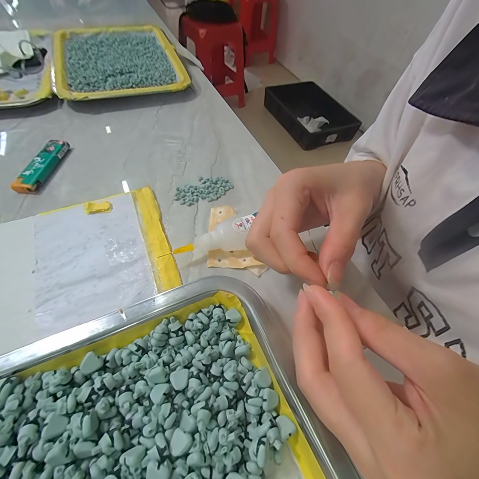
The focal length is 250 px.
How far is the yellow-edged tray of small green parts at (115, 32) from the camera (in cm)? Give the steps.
Edge pixels: (53, 85), (189, 76)
True span ≈ 22.8 cm
Apparent span = sqrt((189 - 53)^2 + (85 - 76)^2) = 136 px
Distance = focal length * true span / apparent span = 250 * 22.8 / 136 = 41.9 cm
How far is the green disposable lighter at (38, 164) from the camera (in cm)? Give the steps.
Edge pixels: (65, 141), (20, 193)
True span ≈ 7.7 cm
Apparent span = sqrt((65 - 20)^2 + (193 - 141)^2) = 69 px
Distance = focal length * true span / apparent span = 250 * 7.7 / 69 = 27.9 cm
